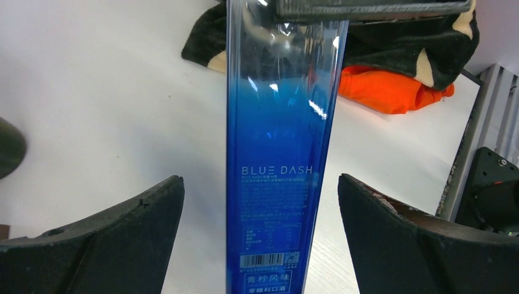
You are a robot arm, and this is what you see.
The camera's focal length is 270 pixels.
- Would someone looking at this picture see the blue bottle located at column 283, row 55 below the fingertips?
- Nope.
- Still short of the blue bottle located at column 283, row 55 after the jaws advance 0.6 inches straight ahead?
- Yep.
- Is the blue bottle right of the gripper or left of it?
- Hmm, right.
